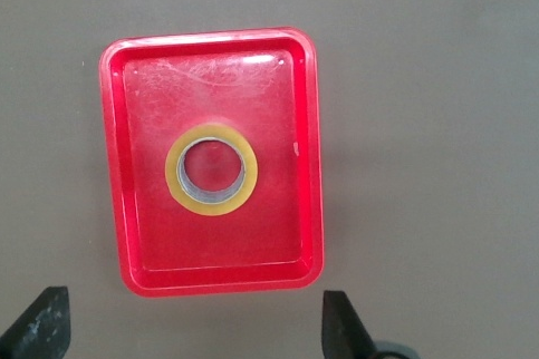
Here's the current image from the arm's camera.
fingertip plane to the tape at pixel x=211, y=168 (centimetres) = 41.5
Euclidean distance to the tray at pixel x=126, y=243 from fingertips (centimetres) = 42.5
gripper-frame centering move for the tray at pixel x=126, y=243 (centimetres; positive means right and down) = (-11.8, 11.7)
